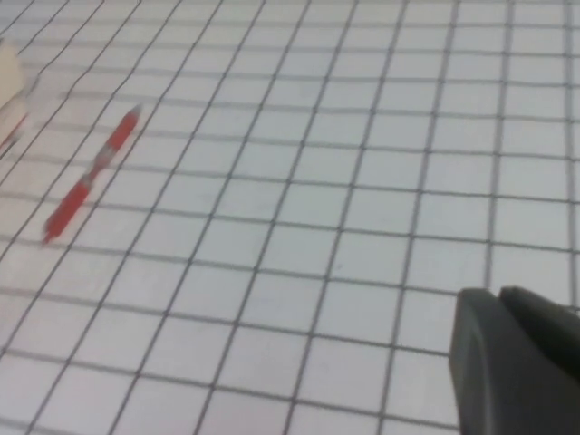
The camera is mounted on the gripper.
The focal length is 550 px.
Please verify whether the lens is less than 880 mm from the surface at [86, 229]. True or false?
True
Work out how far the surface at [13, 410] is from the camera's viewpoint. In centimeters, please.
31.9 cm
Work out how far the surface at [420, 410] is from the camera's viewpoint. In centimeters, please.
28.6 cm
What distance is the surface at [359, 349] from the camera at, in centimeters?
31.2 cm
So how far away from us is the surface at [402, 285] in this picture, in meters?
0.335 m
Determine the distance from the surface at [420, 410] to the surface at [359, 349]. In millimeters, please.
46 mm
